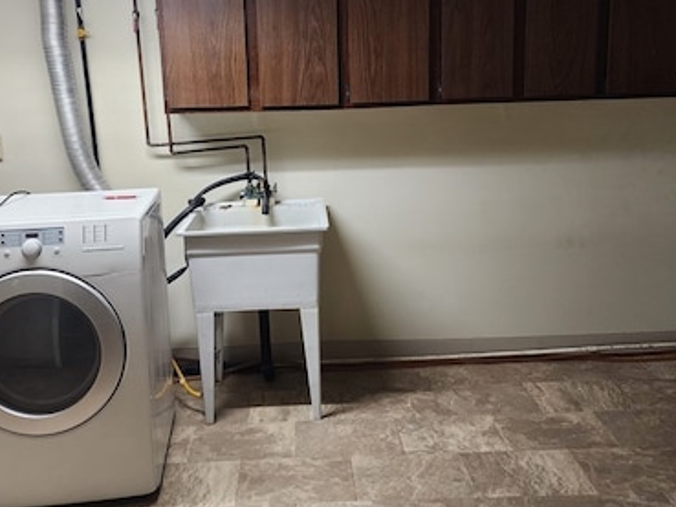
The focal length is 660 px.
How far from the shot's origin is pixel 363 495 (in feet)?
7.58

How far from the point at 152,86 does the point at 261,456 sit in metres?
1.64

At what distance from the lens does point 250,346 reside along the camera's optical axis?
3240 mm

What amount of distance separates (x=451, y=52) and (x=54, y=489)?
7.25 feet

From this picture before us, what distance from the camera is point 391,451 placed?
2565mm

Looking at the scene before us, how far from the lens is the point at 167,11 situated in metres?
2.59

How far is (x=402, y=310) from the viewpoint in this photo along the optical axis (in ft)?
10.7

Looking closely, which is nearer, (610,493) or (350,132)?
(610,493)

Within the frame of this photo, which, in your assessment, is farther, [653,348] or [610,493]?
[653,348]

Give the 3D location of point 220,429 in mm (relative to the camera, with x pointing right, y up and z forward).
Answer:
(-480, -708, 2734)

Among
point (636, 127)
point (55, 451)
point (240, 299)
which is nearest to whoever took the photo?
point (55, 451)

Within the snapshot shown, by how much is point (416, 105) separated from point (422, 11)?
0.39 meters

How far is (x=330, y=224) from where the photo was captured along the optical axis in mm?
3126

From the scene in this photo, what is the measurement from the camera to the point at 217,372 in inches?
117

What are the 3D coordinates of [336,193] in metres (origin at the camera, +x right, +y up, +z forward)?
(-0.01, 0.29, 3.09)

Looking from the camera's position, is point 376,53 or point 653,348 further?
point 653,348

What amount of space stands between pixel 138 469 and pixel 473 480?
1.14 meters

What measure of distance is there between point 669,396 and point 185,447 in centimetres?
203

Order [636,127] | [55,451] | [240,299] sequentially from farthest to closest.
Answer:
[636,127] → [240,299] → [55,451]

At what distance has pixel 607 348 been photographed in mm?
3381

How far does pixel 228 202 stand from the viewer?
9.92 feet

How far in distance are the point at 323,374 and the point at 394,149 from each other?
1.11 metres

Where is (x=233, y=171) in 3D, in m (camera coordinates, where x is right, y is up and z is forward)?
(-0.48, 0.38, 3.01)
